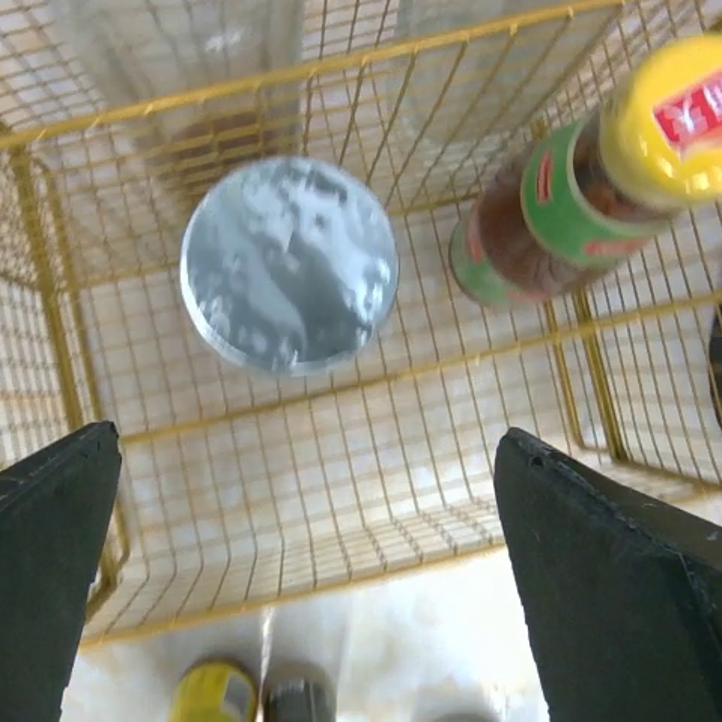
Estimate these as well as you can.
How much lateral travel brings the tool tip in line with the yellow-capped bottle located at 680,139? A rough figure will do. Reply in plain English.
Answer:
Maybe 3 inches to the right.
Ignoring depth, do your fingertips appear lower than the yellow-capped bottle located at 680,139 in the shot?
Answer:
Yes.
